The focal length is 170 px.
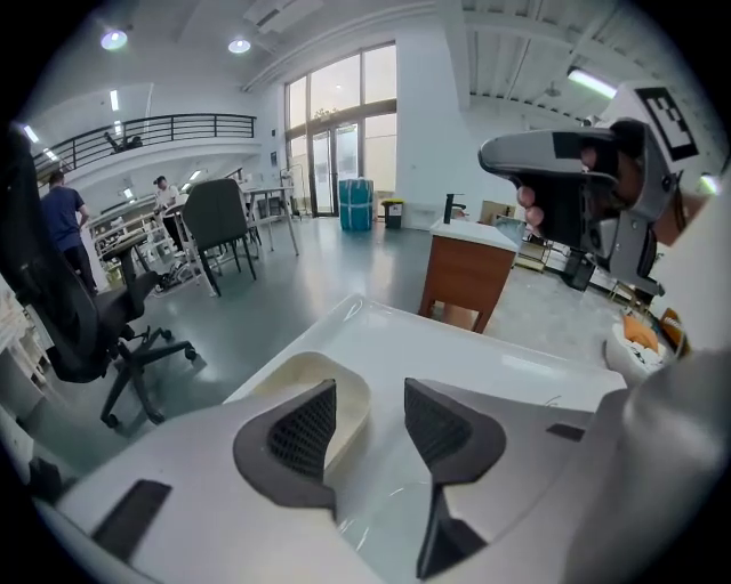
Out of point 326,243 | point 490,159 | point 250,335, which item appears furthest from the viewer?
point 326,243

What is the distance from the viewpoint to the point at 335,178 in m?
3.838

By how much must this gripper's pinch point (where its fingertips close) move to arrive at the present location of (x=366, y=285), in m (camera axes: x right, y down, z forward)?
(-0.020, -0.113, 1.263)

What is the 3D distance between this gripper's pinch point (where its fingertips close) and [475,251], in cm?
80.9

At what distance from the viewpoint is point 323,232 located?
2.969 m

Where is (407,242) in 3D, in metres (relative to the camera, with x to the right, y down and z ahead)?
(0.583, -0.751, 2.451)

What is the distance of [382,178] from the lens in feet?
11.069

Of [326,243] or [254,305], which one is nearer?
[254,305]

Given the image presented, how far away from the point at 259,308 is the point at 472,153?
3.786m

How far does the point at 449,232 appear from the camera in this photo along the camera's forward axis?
722 millimetres

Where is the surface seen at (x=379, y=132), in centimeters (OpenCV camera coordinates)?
(25.9, -340.9, 287.2)

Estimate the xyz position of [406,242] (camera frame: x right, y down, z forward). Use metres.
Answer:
(0.566, -0.750, 2.450)

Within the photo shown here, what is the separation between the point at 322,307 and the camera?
1.112 meters

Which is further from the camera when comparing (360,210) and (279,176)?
(279,176)

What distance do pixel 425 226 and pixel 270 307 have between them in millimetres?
3193

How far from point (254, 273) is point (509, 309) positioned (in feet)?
7.713

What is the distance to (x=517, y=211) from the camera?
2.308 m

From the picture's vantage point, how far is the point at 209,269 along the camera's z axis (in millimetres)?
1064

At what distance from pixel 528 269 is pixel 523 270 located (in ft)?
0.590

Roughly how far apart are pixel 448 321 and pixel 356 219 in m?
2.475

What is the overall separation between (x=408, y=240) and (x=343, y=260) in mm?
1271

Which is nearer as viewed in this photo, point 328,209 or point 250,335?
point 250,335

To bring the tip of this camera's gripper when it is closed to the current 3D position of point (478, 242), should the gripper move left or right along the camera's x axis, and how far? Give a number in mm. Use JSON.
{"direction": "right", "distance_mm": 481}

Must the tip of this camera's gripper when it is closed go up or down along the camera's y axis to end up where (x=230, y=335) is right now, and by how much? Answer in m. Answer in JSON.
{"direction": "down", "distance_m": 0.195}

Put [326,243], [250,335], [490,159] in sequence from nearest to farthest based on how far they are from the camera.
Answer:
1. [490,159]
2. [250,335]
3. [326,243]

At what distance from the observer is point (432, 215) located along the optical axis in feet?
10.153

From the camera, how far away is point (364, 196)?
273.1 centimetres
